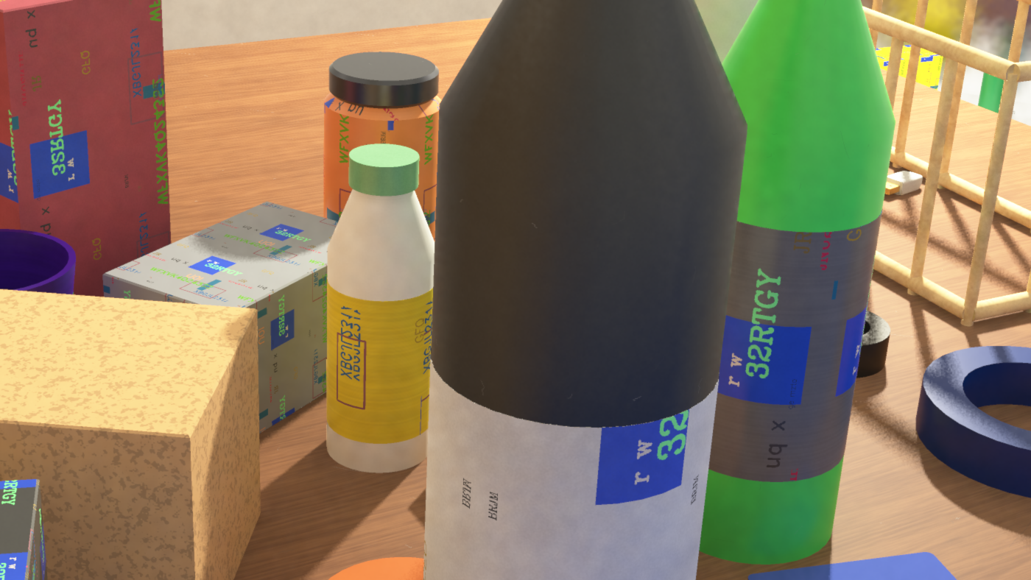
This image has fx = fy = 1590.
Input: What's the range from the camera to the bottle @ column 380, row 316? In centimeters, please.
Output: 68.6 cm
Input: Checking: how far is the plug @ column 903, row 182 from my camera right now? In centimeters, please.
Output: 108.3 cm
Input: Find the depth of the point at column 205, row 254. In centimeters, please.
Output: 76.0 cm
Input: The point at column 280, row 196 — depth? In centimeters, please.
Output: 102.7 cm
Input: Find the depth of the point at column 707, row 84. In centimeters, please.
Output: 43.0 cm
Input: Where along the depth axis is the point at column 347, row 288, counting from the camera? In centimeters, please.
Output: 68.6 cm
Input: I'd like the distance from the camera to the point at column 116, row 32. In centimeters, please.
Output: 74.6 cm
